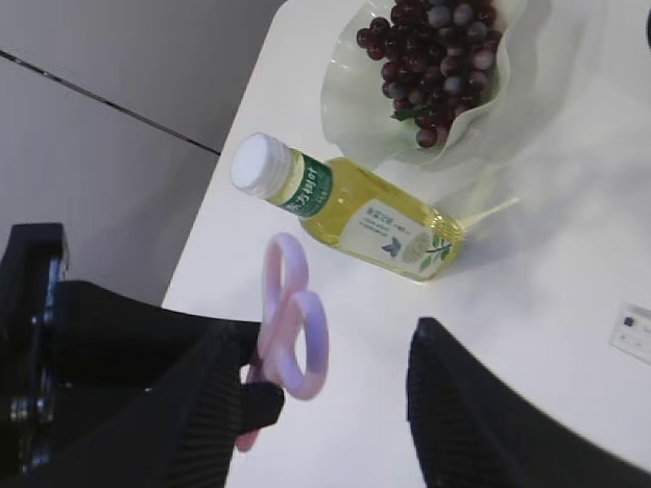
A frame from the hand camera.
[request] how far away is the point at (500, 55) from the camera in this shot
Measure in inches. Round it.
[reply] 16 in.
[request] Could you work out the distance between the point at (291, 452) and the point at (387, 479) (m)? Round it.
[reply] 0.12 m.
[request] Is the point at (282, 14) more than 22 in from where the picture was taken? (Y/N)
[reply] Y.
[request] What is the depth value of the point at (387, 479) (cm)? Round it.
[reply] 43 cm.
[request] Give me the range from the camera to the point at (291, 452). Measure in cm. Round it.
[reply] 51 cm.
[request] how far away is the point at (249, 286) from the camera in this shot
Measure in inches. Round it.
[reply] 25 in.
